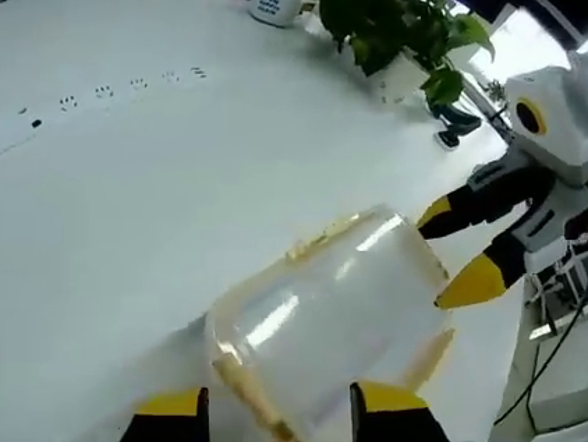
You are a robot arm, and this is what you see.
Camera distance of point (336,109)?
0.425 meters
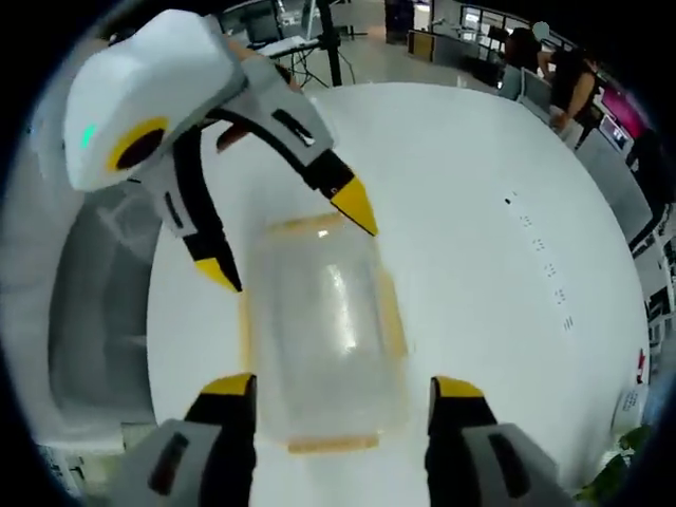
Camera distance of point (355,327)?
0.215 meters
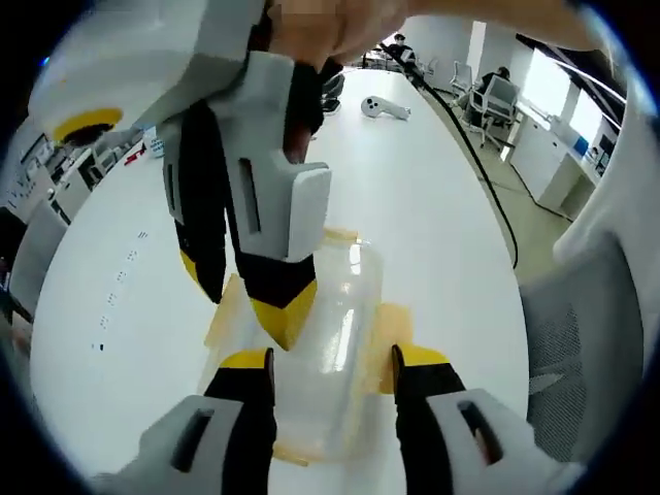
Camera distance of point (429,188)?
0.334 meters
